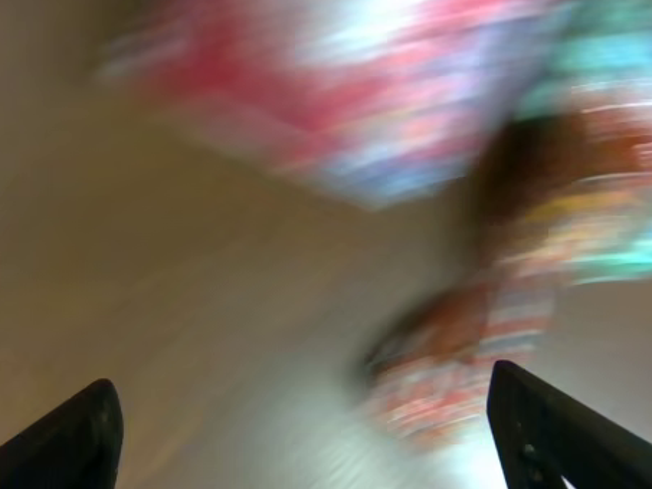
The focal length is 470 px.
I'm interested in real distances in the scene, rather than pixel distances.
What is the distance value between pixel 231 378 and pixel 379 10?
0.182 meters

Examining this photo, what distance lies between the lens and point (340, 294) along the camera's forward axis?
9.15 inches

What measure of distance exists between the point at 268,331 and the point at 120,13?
170 millimetres

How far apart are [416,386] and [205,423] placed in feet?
0.365

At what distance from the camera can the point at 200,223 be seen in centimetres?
22.8

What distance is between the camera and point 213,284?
23.2cm

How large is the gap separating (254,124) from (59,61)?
11.6 cm

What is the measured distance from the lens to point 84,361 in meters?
0.238

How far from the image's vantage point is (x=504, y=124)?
221mm

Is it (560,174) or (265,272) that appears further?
(265,272)

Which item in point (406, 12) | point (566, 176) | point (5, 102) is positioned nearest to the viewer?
point (406, 12)

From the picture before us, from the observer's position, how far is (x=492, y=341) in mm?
235

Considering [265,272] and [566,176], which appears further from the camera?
[265,272]

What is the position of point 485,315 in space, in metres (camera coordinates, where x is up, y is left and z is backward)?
(-0.035, -0.077, -0.233)

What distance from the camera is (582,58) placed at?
19.5cm

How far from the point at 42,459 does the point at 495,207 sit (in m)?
0.207

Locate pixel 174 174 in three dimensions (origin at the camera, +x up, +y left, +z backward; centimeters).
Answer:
(3.4, 7.4, -22.5)

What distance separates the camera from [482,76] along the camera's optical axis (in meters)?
0.171

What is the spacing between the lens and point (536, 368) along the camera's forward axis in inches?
9.31

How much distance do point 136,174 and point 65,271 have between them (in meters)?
0.063

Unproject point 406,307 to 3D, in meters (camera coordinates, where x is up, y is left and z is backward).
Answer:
(-0.031, -0.039, -0.233)

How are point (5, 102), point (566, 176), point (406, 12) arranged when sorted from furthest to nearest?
point (5, 102), point (566, 176), point (406, 12)

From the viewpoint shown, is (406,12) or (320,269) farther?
(320,269)
